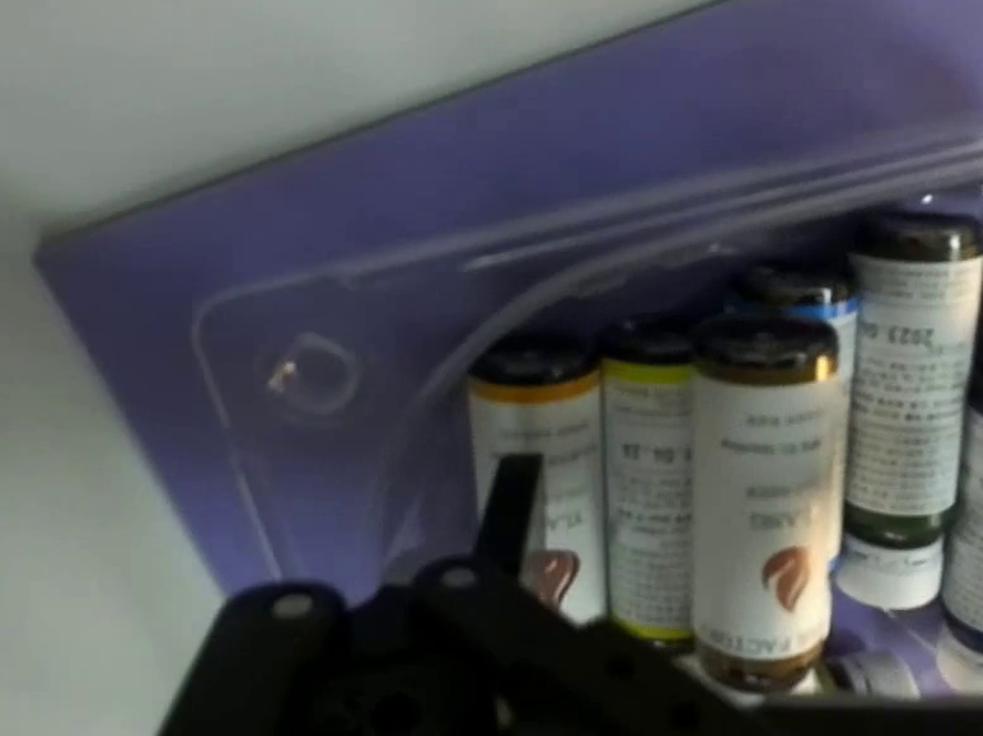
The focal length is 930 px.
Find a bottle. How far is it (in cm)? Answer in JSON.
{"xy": [768, 394], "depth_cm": 15.1}
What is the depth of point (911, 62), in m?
0.18
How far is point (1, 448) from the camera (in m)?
0.18
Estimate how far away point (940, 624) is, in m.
0.21
